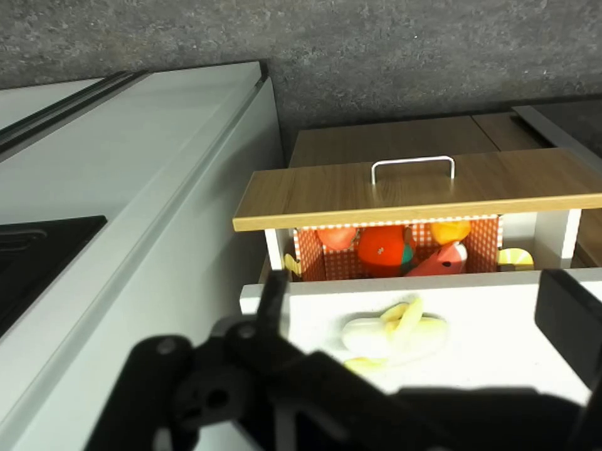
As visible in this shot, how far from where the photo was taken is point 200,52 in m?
1.294

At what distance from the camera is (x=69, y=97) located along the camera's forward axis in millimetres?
1025

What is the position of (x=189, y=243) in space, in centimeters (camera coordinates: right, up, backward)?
(-14.8, -2.4, -62.4)

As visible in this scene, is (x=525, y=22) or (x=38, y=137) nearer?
(x=38, y=137)

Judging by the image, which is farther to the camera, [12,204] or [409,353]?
[409,353]

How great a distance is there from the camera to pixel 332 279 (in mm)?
713

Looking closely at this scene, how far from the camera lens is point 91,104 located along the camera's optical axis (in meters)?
0.952

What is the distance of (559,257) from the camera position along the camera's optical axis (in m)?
0.570

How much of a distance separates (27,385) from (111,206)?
228 millimetres

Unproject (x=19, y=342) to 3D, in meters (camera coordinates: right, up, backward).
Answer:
(-0.185, -0.078, -0.313)

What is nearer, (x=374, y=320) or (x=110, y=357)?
(x=110, y=357)

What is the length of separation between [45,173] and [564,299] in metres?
0.631

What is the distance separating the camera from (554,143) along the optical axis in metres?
0.852

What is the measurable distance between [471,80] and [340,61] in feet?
1.164

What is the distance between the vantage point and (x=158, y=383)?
97mm

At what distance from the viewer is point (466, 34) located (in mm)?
1163

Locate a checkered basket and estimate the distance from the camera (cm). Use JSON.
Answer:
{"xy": [312, 254], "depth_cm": 65.6}

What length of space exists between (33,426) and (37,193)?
33.5cm
